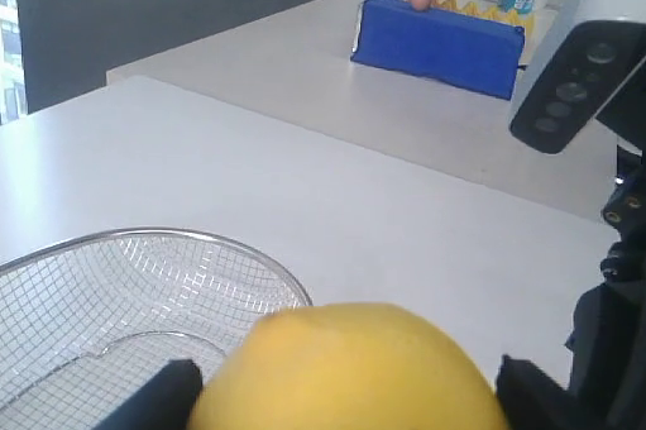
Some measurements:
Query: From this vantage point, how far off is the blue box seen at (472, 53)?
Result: About 100.8 centimeters
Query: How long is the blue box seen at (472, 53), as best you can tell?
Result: About 26.7 centimeters
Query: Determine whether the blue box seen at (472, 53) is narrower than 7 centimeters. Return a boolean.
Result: False
